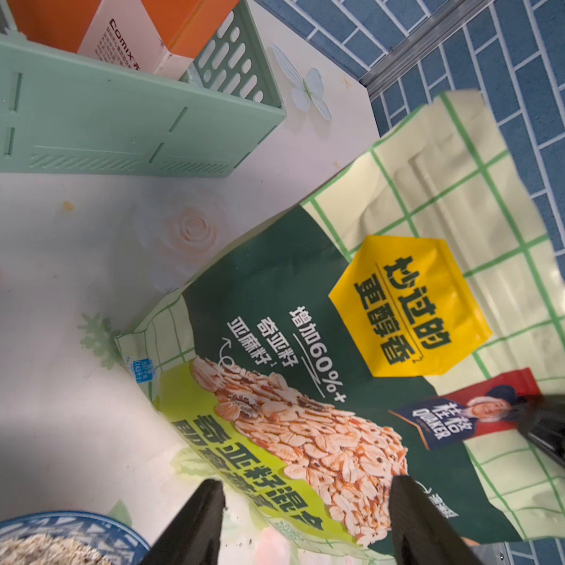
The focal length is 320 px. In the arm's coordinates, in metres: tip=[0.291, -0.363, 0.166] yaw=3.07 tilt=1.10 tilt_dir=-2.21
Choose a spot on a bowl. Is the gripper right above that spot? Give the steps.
Bowl: pixel (95, 530)
Spot straight below the gripper: (124, 459)
Offset right in the picture ~ -0.023 m
Offset up in the picture ~ -0.024 m
Picture right, in the arm's axes = (cos(yaw), sin(yaw)) = (cos(3.07), sin(3.07)) = (-0.997, 0.072)
Picture up, in the arm's axes = (-sin(yaw), cos(yaw)) = (-0.072, -0.997)
Move = offset right * picture right + offset up * picture up = -0.023 * (-0.997, 0.072) + (-0.024) * (-0.072, -0.997) = (0.025, 0.022) m
New position = tip + move = (0.291, -0.363) + (0.025, 0.022) = (0.316, -0.341) m
Distance to move = sqrt(0.025**2 + 0.022**2) = 0.033 m
Lined up (within 0.02 m)? 0.033 >= 0.02, so no
